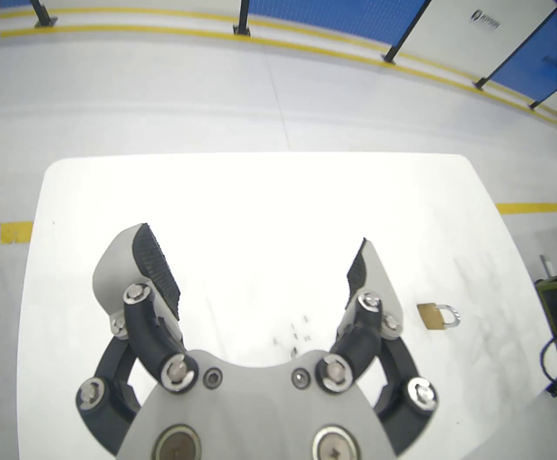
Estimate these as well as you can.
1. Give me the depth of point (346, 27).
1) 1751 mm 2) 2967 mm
1) 1751 mm
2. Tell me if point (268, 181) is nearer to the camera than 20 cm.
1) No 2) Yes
1) No
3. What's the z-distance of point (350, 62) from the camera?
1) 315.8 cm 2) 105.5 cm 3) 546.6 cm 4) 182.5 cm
4) 182.5 cm
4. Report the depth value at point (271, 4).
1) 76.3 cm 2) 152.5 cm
2) 152.5 cm
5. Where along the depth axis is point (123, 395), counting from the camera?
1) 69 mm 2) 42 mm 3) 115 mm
1) 69 mm
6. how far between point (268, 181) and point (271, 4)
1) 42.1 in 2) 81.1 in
2) 81.1 in
